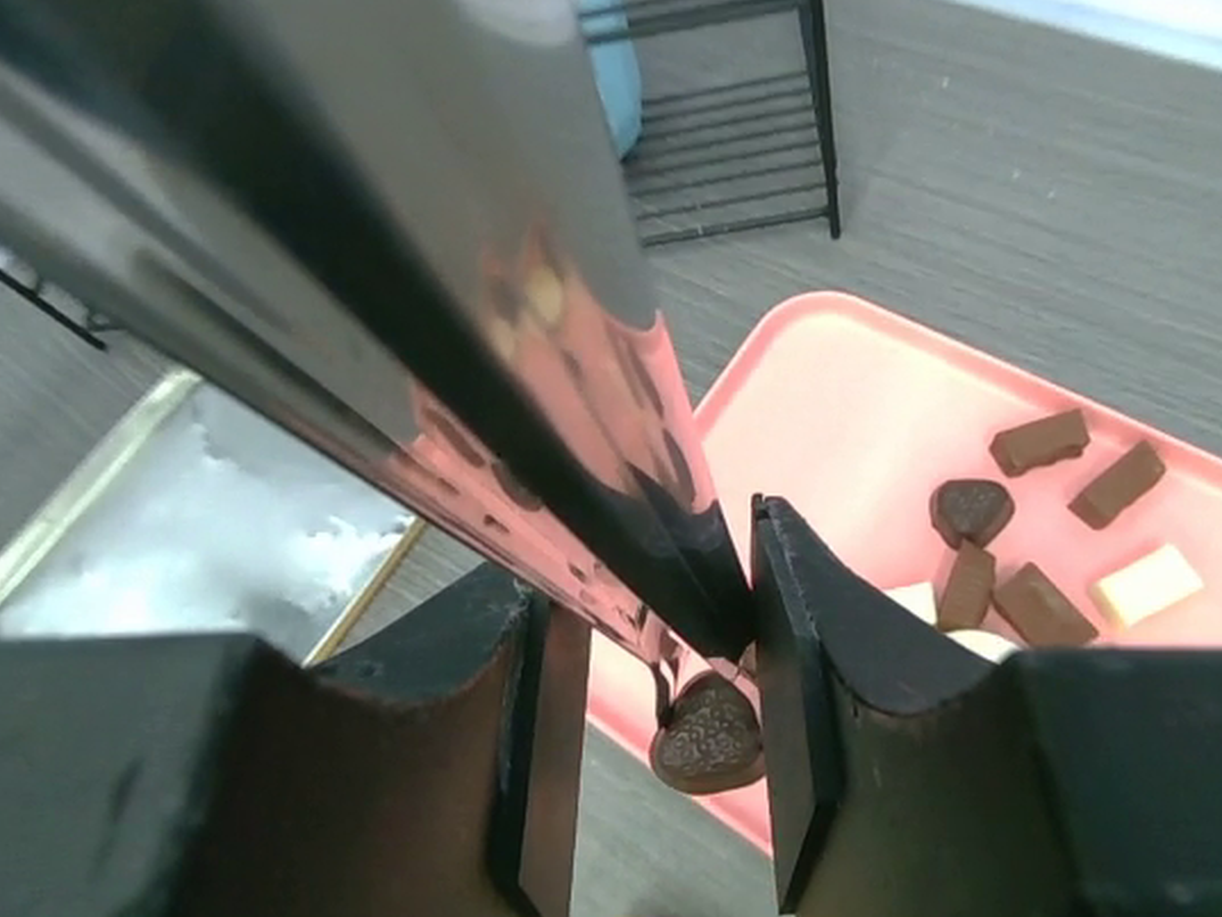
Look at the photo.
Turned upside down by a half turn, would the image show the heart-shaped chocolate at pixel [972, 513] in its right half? no
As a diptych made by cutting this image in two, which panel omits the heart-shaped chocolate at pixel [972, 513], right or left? left
